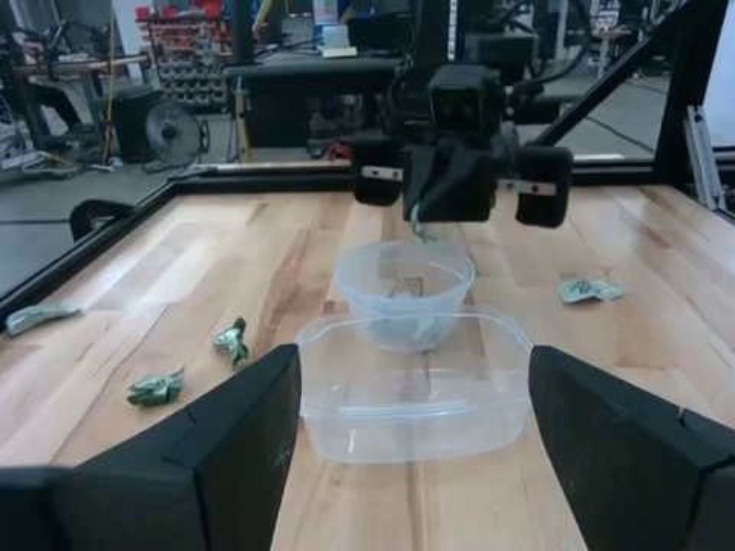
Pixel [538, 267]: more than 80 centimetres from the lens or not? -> no
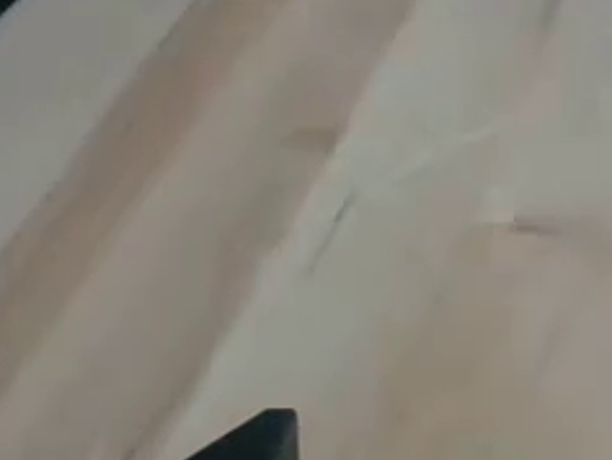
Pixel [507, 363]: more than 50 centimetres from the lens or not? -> no
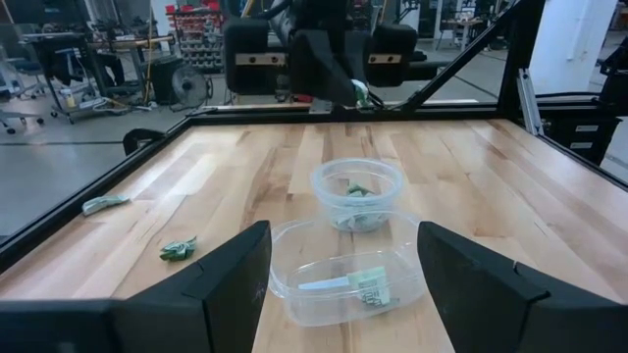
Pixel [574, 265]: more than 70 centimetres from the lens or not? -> no
